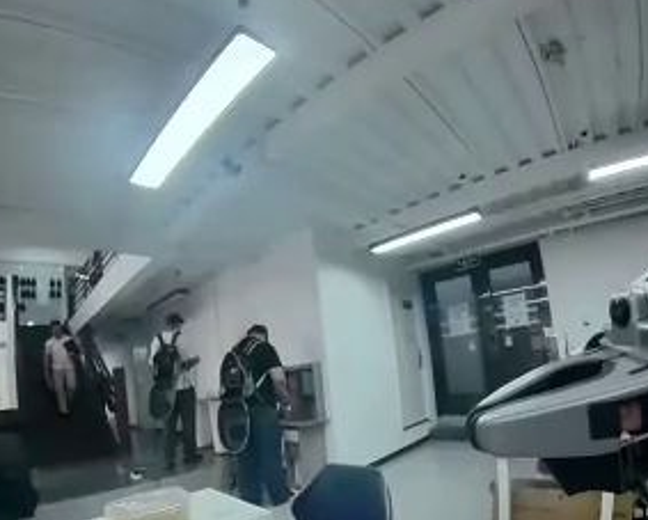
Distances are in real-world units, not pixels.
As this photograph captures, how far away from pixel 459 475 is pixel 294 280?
2.738 m

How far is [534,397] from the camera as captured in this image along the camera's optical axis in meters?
0.167

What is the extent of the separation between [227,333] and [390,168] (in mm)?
2882

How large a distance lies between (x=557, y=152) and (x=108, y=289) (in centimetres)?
552.2

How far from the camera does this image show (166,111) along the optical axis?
210.2 centimetres

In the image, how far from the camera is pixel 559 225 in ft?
13.445

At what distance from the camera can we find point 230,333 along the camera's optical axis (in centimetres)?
444.8

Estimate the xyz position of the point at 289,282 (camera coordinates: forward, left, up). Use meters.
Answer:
(3.969, 0.388, -0.254)

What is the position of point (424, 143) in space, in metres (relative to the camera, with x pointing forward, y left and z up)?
(2.886, -0.813, 0.961)

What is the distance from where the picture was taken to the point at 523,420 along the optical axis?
0.502 ft

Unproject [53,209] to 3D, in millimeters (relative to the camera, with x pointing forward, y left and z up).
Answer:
(2681, 2398, 599)

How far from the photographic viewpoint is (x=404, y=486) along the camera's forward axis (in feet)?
9.312

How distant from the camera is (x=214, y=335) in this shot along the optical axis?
464.5cm

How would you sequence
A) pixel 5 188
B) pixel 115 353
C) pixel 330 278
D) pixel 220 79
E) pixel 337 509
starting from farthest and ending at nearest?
pixel 115 353, pixel 330 278, pixel 5 188, pixel 220 79, pixel 337 509

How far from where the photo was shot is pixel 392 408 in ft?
13.502

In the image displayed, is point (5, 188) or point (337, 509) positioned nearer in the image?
point (337, 509)

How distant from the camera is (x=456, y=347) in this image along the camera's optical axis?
511.6cm

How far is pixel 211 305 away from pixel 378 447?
3.005 m

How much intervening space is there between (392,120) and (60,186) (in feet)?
8.608

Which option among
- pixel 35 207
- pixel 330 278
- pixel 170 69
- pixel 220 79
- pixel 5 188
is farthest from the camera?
pixel 330 278

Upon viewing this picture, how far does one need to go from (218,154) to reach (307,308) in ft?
6.015

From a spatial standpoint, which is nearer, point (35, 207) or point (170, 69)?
point (170, 69)
